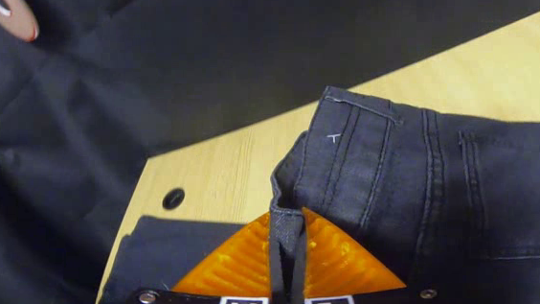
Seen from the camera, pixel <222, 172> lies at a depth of 49 cm.
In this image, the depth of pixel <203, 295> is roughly 8 cm.
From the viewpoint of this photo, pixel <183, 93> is 45 cm away.
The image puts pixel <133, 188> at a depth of 66 cm.
